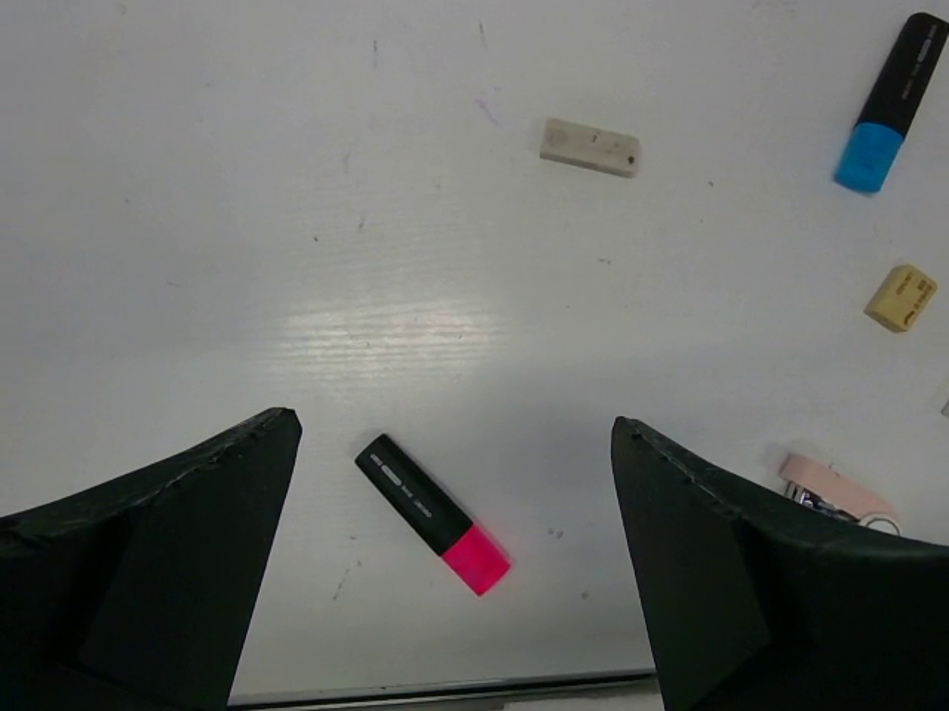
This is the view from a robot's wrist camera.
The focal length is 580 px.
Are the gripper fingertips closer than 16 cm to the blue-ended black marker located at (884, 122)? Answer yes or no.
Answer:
No
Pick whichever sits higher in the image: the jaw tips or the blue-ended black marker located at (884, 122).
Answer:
The blue-ended black marker located at (884, 122)
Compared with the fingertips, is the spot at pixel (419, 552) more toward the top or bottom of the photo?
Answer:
Bottom
